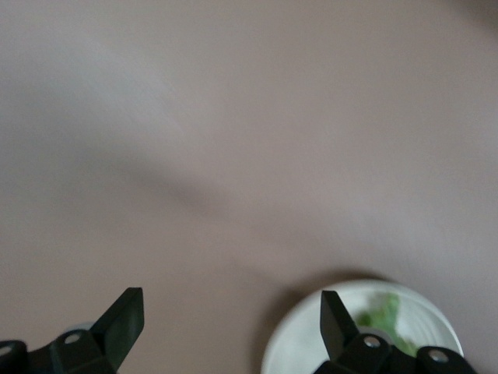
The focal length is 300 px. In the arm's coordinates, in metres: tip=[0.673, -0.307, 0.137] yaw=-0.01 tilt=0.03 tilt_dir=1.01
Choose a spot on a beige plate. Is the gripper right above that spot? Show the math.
Beige plate: pixel (299, 346)
Going straight down, the gripper lands at: (239, 243)
Gap right in the picture ≈ 0.057 m
Gap up in the picture ≈ -0.101 m
Picture right, in the arm's axes = (cos(yaw), sin(yaw)) = (cos(-0.01), sin(-0.01)) = (1.000, -0.010)
Picture up, in the arm's axes = (-sin(yaw), cos(yaw)) = (0.010, 1.000)
Move = gap right × picture right + gap up × picture up = 0.057 × (1.000, -0.010) + (-0.101) × (0.010, 1.000) = (0.056, -0.102) m
Target = tip + move = (0.673, -0.307) + (0.056, -0.102) = (0.729, -0.409) m
Length of the move = √(0.056² + (-0.102)²) = 0.116 m
Lined up (within 0.02 m)? 0.116 ≥ 0.02, so no
